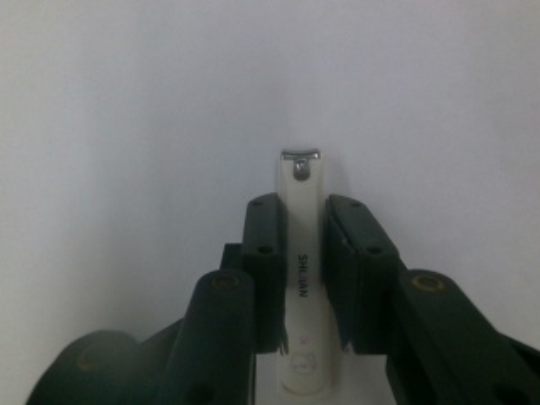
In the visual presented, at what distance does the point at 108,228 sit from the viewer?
0.387 feet

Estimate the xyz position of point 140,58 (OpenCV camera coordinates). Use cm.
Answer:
(-4.2, -4.7, 11.9)

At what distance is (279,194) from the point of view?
0.092 m

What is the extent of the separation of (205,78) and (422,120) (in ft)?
0.223

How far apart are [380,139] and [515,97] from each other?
0.132 ft

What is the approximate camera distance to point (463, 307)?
2.37 inches

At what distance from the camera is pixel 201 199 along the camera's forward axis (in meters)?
0.115

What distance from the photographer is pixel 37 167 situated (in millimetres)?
121

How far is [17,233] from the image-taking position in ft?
0.398

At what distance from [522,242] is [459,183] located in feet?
0.078

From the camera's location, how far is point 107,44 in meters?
0.120

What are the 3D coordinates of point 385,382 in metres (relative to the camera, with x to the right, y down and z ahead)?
(0.029, 0.045, 0.092)

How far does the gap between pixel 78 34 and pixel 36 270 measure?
8.0cm

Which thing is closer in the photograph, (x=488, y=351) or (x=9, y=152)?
(x=488, y=351)

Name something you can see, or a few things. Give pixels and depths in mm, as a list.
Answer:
- white nail clipper [302, 279]: 88 mm

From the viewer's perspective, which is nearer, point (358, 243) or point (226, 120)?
point (358, 243)

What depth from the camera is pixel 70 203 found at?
120mm
